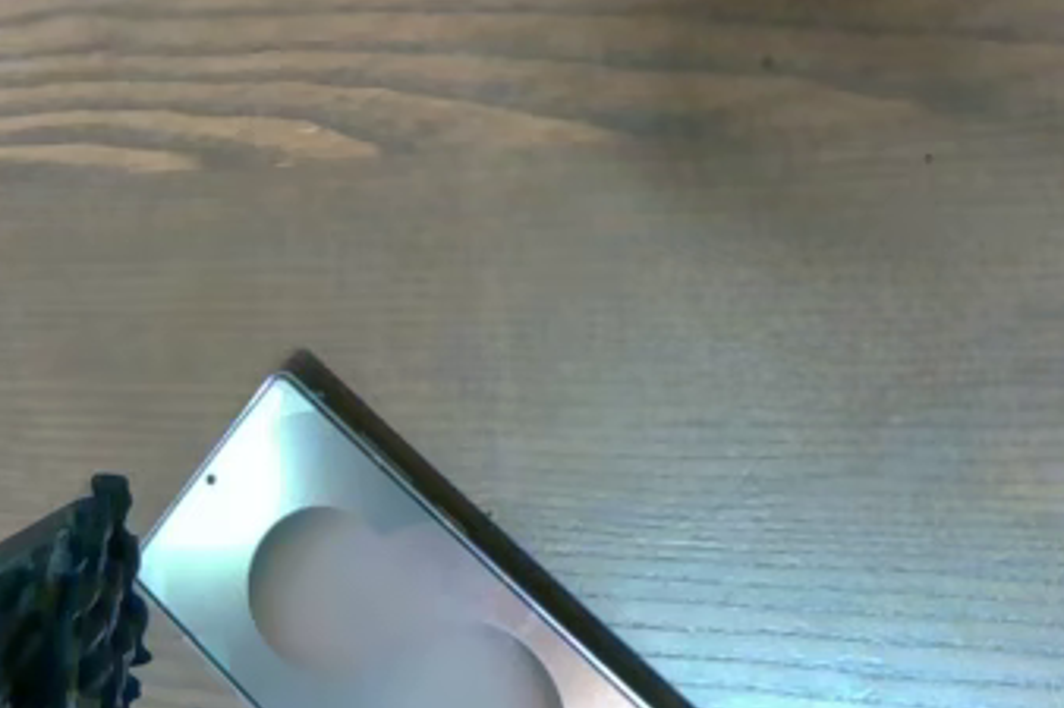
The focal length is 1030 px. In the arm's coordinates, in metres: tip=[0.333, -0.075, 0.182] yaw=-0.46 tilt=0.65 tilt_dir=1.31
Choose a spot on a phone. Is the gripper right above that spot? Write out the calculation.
Phone: at (413, 621)
Going straight down, the gripper lands at: (738, 453)
Error right in the picture ≈ -0.088 m
Error up in the picture ≈ -0.047 m
Picture right, in the arm's axes = (cos(yaw), sin(yaw)) = (cos(-0.46), sin(-0.46)) = (0.896, -0.444)
Picture up, in the arm's axes = (-sin(yaw), cos(yaw)) = (0.444, 0.896)
Move = error right × picture right + error up × picture up = -0.088 × (0.896, -0.444) + (-0.047) × (0.444, 0.896) = (-0.100, -0.003) m
New position = tip + move = (0.333, -0.075) + (-0.100, -0.003) = (0.233, -0.078) m
Length of the move = √((-0.100)² + (-0.003)²) = 0.100 m
Lined up (within 0.02 m)? 0.100 ≥ 0.02, so no
